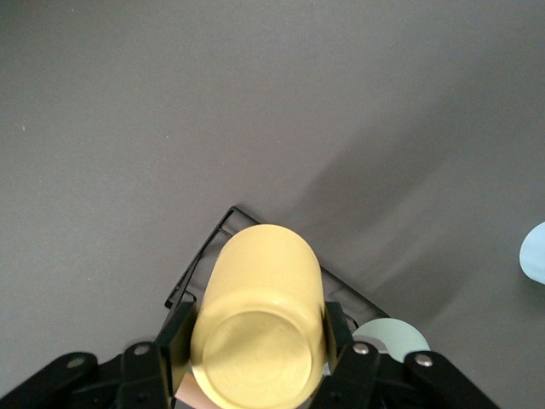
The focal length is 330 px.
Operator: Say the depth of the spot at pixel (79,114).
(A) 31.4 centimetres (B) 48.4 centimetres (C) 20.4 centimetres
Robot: (A)
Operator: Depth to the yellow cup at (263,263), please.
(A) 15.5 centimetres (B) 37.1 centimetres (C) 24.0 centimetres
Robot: (A)
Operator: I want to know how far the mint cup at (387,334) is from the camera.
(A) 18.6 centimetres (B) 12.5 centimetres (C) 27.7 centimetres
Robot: (C)
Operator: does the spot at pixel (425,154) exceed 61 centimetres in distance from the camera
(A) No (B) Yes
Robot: (A)
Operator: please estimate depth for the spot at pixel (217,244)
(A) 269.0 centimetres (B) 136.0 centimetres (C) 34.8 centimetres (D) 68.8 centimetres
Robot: (C)
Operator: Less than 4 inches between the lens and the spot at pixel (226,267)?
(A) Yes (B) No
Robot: (B)
